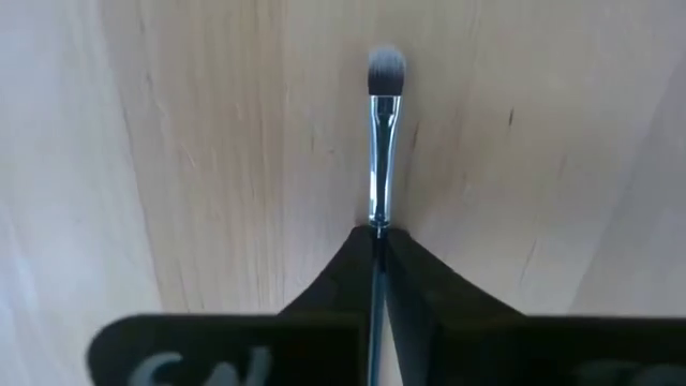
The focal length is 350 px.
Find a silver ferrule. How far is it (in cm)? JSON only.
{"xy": [384, 105], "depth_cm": 9.0}
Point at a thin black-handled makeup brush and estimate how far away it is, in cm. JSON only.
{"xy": [384, 75], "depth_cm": 8.7}
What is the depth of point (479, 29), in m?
0.08
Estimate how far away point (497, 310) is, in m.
0.06
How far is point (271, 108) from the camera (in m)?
0.09
